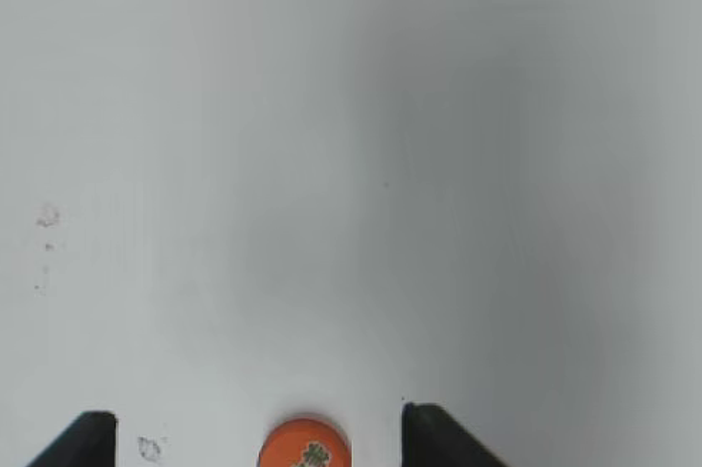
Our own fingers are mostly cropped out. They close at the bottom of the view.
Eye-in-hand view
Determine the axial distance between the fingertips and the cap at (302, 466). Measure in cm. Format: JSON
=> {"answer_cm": 7.7}
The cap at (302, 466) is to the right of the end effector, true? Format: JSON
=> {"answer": true}
